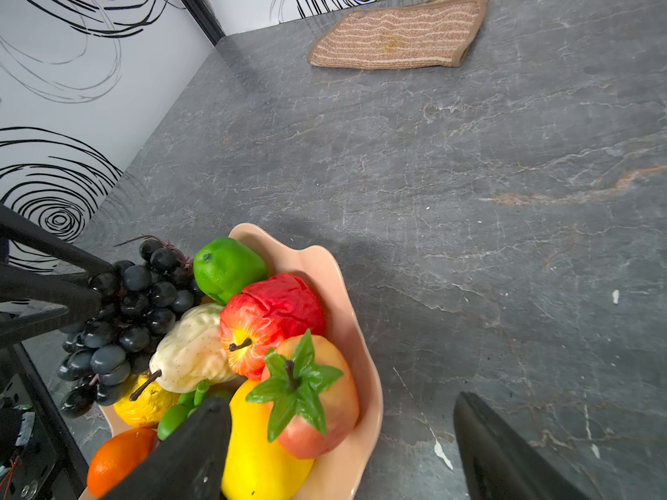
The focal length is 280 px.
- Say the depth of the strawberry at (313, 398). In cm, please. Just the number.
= 14.0
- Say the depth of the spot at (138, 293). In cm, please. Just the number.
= 21.4
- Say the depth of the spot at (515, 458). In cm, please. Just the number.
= 6.4
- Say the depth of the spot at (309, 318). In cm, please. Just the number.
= 19.3
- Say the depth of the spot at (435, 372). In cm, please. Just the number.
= 20.6
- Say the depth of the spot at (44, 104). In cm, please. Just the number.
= 52.7
